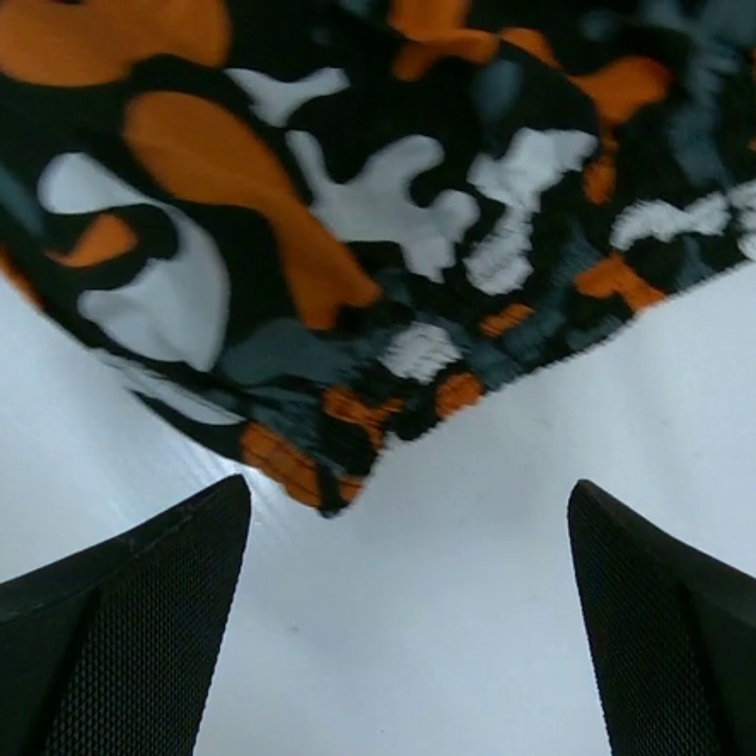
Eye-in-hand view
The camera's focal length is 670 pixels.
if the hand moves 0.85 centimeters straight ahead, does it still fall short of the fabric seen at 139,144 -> yes
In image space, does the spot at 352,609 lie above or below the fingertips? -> below
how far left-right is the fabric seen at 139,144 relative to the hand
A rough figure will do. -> left 4 centimeters
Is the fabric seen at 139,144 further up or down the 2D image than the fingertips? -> up
